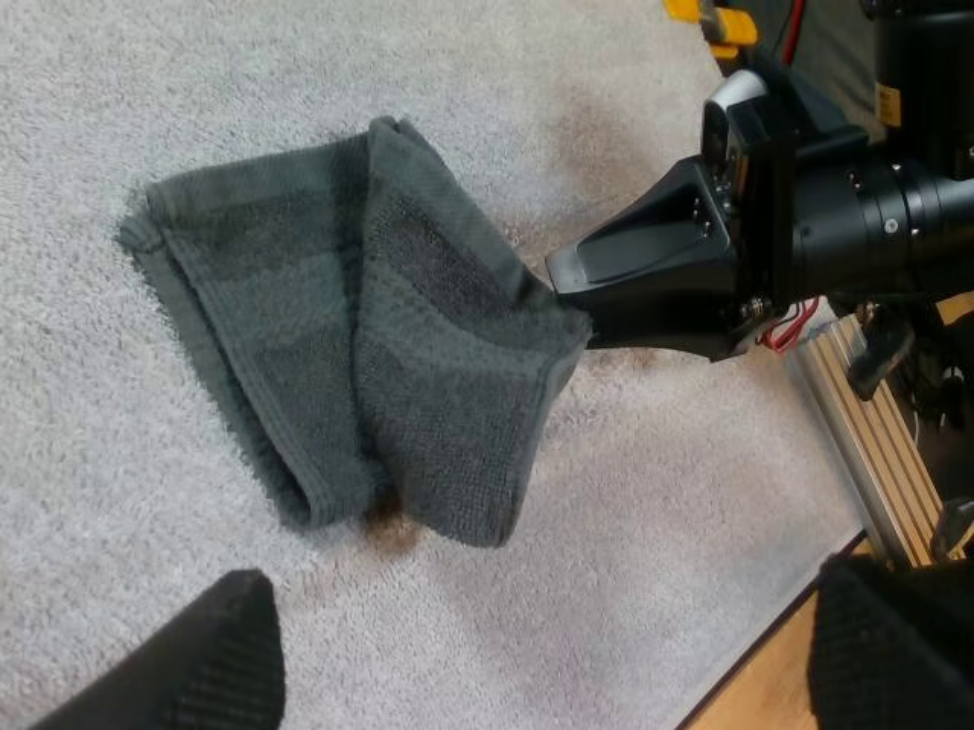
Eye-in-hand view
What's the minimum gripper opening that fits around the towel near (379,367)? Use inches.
6.7 in
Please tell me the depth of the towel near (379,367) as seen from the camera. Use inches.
13.7 in
